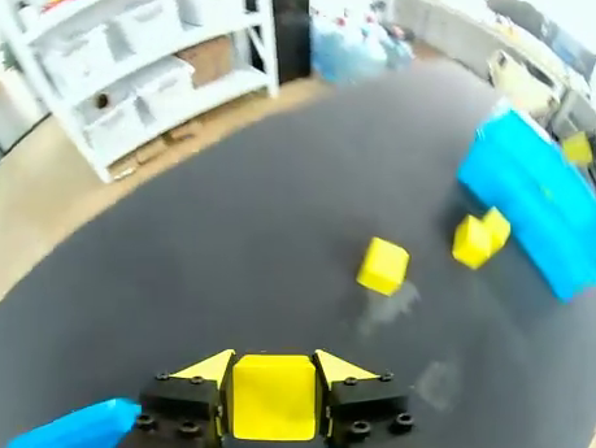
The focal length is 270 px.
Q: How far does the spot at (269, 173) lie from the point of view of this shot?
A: 11.4 inches
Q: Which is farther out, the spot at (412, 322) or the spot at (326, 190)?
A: The spot at (326, 190)
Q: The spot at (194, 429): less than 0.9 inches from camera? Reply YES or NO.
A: NO
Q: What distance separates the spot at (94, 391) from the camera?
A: 6.3 inches
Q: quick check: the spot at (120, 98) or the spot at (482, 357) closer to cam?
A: The spot at (482, 357)
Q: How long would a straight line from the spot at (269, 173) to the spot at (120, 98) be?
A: 47.1 inches
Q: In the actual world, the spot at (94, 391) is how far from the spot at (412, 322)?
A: 11.7 inches
